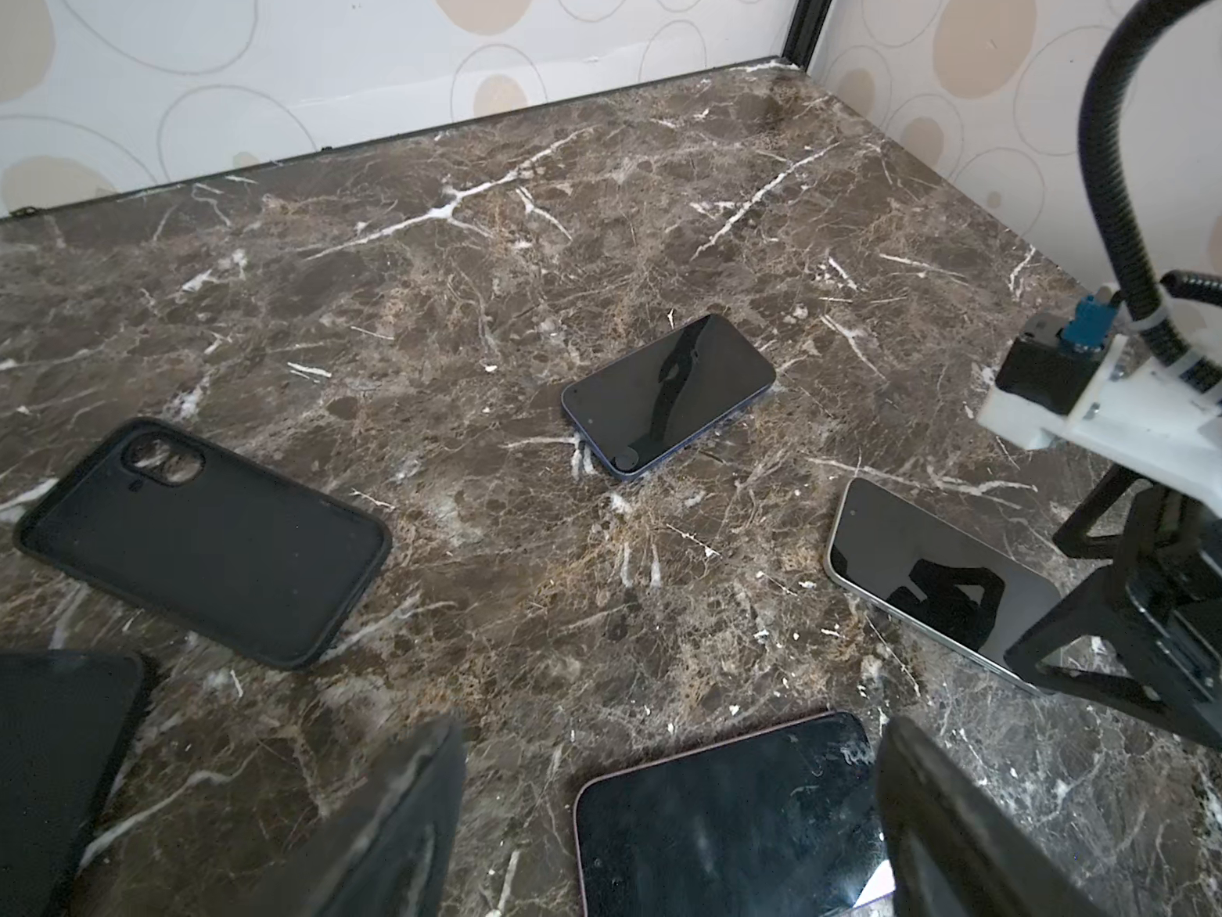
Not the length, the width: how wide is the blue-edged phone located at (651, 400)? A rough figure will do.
7 cm.
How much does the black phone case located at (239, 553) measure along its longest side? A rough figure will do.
15 cm.
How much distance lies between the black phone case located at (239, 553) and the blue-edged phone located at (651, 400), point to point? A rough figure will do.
23 cm.
